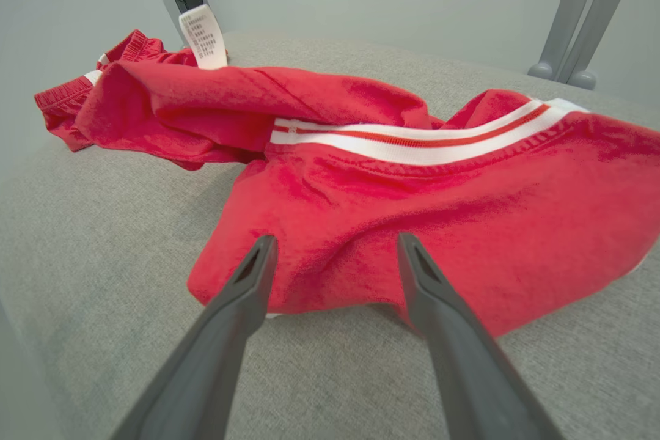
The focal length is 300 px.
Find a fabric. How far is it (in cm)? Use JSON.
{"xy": [98, 220], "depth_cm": 26.3}
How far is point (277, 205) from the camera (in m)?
0.148
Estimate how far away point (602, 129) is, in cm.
12.9
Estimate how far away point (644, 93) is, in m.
0.458
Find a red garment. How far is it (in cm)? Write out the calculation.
Position in the image: (536, 188)
Opposite edges: (373, 302), (395, 87)
Apparent size = √((395 − 373)² + (302 − 87)²) = 216 px
Physical size ≈ 10.3 cm
Distance = focal length × physical size / apparent size = 300 × 10.3 / 216 = 14.3 cm
